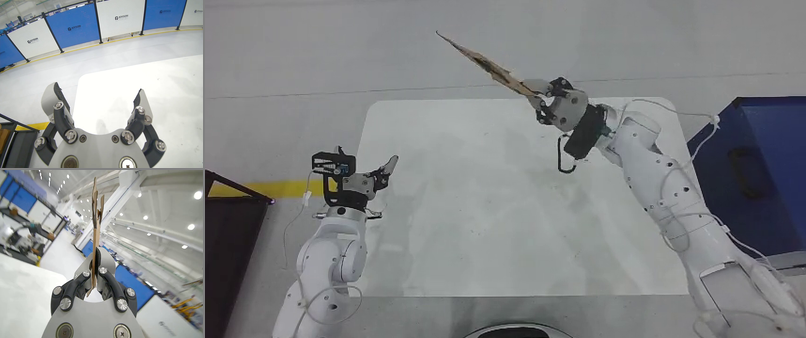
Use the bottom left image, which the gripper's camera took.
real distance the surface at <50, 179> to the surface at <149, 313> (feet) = 26.4
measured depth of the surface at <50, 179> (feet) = 14.6
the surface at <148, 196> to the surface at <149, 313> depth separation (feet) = 3.6
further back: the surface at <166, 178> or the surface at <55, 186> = surface at <55, 186>
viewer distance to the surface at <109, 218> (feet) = 11.7
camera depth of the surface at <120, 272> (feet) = 9.5
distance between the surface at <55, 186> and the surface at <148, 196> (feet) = 18.5
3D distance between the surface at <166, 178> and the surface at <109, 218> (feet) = 8.3
